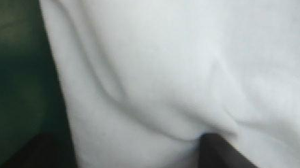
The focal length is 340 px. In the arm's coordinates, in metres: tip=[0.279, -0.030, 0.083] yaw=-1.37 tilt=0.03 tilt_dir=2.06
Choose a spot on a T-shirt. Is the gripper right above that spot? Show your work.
T-shirt: at (198, 24)
Spot straight below the gripper: (131, 157)
Offset right in the picture ≈ 0.022 m
Offset up in the picture ≈ 0.048 m
Picture right, in the arm's axes = (cos(yaw), sin(yaw)) = (cos(-1.37), sin(-1.37)) = (0.199, -0.980)
Picture up, in the arm's axes = (-sin(yaw), cos(yaw)) = (0.980, 0.199)
Move = offset right × picture right + offset up × picture up = 0.022 × (0.199, -0.980) + 0.048 × (0.980, 0.199) = (0.051, -0.012) m
Target = tip + move = (0.279, -0.030) + (0.051, -0.012) = (0.330, -0.042) m
Length of the move = √(0.051² + (-0.012)²) = 0.052 m
Lined up (within 0.02 m)? 0.052 ≥ 0.02, so no
